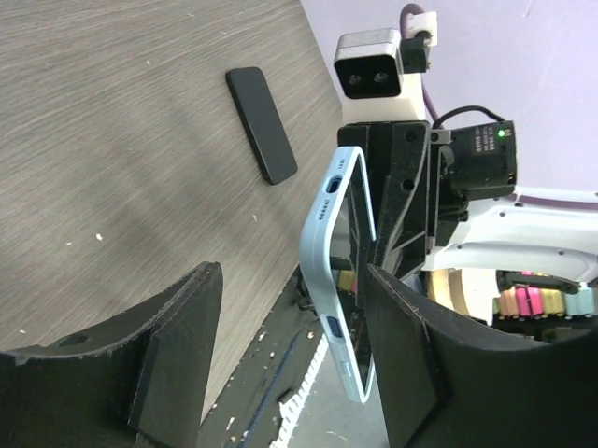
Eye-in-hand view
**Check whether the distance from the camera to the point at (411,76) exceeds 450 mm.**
Nope

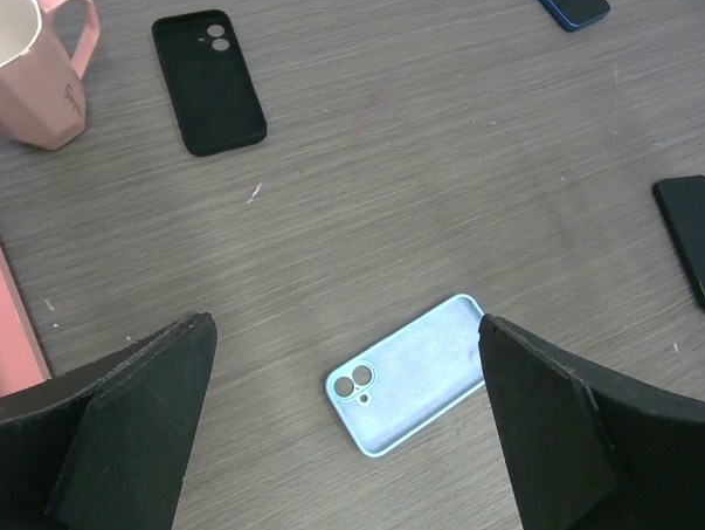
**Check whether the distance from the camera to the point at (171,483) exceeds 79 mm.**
Yep

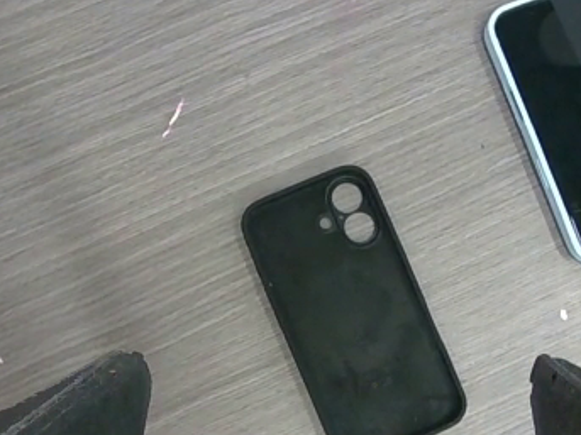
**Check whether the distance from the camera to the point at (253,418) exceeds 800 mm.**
Nope

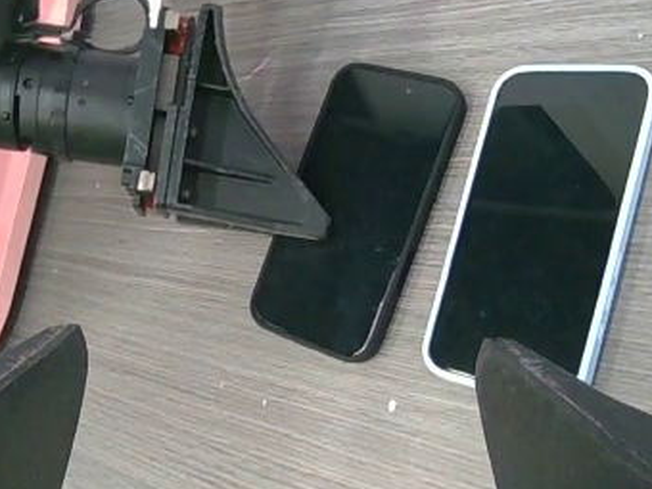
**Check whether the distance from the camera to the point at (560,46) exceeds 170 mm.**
Yep

